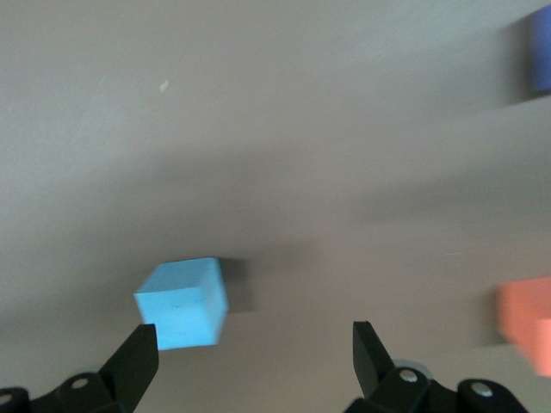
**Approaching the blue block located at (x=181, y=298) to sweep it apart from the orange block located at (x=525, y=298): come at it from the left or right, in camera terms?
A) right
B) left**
A

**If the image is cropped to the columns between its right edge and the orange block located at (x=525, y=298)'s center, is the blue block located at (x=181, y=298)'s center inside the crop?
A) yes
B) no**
B

